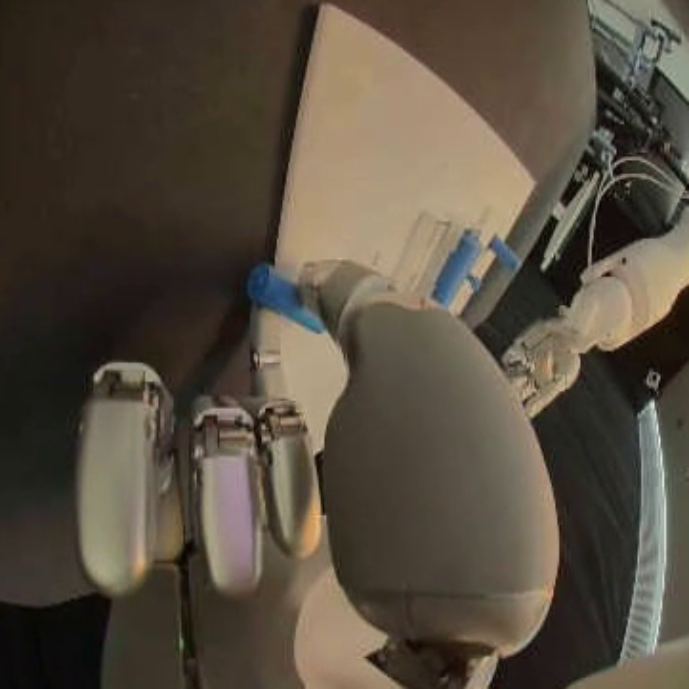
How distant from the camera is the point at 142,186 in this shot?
67mm

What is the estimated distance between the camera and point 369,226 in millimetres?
146

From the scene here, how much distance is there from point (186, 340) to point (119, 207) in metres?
0.07

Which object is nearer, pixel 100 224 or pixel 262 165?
pixel 100 224

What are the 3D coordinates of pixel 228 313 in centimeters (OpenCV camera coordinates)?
(-6.1, -1.4, 12.6)

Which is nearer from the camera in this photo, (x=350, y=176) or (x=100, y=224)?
(x=100, y=224)

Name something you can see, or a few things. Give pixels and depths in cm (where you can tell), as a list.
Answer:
- blue peg [285, 294]
- board [373, 146]: 11.5 cm

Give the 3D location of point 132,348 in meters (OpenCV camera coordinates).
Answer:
(-0.099, 0.000, 0.096)

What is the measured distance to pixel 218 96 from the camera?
68mm

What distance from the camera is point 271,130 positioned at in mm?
89

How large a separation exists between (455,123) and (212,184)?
14.6 centimetres

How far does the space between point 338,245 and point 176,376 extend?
0.11 meters

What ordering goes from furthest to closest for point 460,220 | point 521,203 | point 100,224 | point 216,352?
point 521,203, point 460,220, point 216,352, point 100,224

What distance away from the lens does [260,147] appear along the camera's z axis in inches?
3.54

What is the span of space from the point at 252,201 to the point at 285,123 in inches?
1.18

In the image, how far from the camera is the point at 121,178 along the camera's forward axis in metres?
0.06

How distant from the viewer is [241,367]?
15.5 centimetres

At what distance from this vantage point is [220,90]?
6.8cm
